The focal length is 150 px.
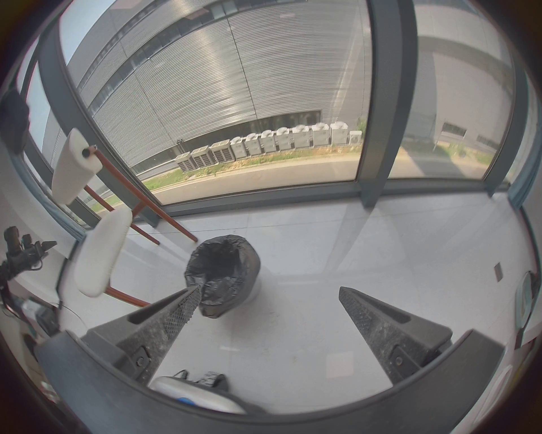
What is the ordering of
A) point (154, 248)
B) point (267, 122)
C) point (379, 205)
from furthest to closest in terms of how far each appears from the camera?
point (154, 248) > point (379, 205) > point (267, 122)

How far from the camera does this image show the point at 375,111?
0.414 meters

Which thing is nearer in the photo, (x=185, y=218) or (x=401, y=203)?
(x=401, y=203)

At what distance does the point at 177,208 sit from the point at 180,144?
1.596ft

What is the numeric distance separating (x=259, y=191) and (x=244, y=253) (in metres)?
0.498

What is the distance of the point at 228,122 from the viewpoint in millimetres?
555

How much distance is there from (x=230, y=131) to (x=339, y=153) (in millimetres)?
525

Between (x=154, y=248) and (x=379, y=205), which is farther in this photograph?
(x=154, y=248)

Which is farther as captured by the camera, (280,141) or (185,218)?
(185,218)

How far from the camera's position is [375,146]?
0.494 metres

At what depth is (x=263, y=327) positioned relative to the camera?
49.5 cm

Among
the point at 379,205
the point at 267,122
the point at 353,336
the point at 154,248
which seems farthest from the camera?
the point at 154,248

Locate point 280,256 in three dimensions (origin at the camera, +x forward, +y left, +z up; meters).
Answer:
(0.661, -0.047, -0.178)

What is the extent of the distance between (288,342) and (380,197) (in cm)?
85.5

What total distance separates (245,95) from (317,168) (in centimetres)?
48.3

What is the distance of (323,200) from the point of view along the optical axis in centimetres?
78.5

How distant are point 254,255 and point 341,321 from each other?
41.8 centimetres

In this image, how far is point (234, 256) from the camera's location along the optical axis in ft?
1.629

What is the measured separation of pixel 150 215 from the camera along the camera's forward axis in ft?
3.018

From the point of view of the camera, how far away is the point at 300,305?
1.710 feet

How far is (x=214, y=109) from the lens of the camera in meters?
0.505

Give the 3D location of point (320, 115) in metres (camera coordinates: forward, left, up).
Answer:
(0.510, -0.205, 0.420)

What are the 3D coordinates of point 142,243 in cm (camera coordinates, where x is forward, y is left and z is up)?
(91.4, 99.8, -19.7)
